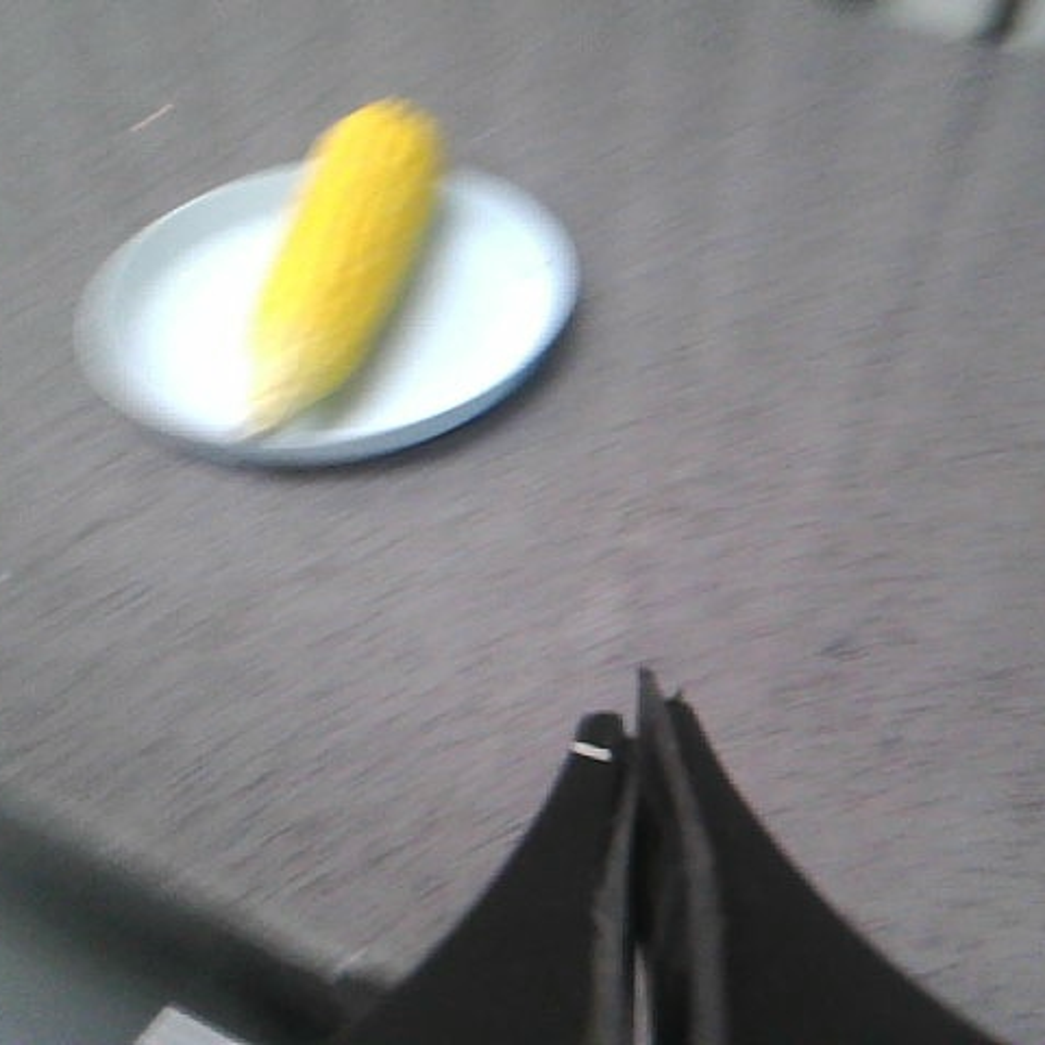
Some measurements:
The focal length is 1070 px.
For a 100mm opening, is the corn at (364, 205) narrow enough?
yes
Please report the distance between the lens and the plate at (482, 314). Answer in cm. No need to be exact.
It's 46cm away.
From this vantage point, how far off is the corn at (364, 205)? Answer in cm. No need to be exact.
Looks like 43cm.
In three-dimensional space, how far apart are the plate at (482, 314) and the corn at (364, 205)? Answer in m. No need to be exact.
Best guess: 0.06m.
